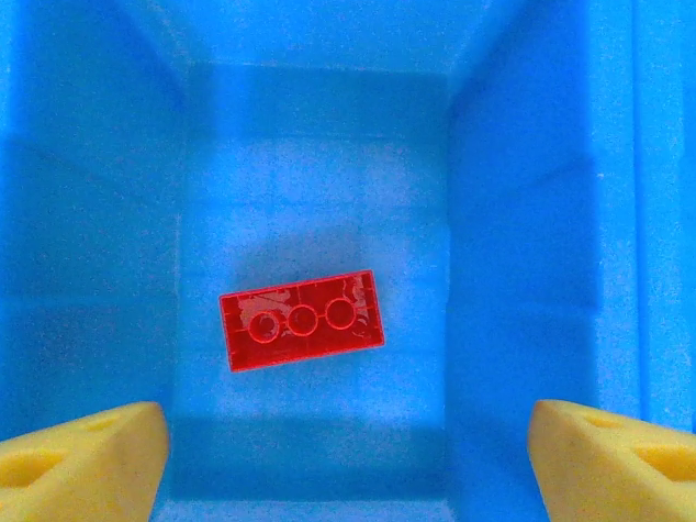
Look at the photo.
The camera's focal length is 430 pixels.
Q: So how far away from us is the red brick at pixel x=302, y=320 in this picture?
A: 175 millimeters
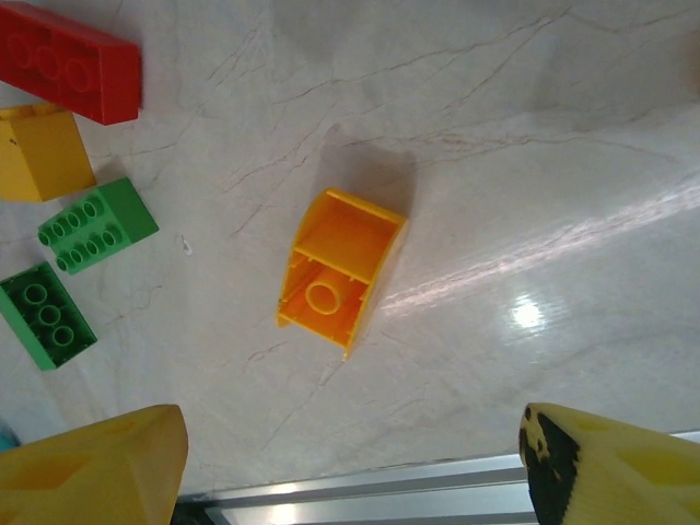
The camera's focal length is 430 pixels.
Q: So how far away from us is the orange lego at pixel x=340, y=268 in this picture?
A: 144 millimeters
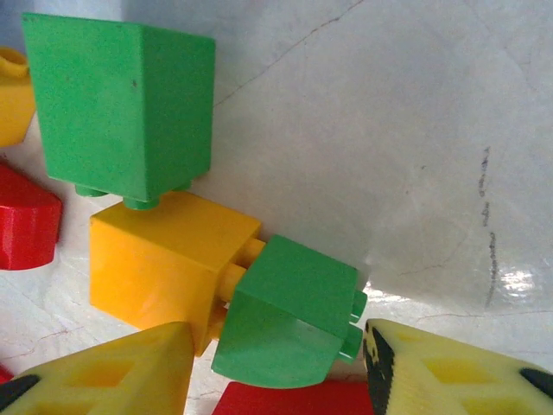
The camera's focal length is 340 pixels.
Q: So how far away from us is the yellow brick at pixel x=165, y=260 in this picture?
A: 87 millimeters
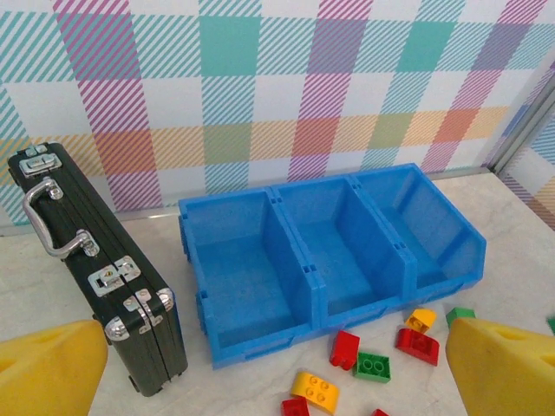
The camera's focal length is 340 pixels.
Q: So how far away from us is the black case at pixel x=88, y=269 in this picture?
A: 319 millimeters
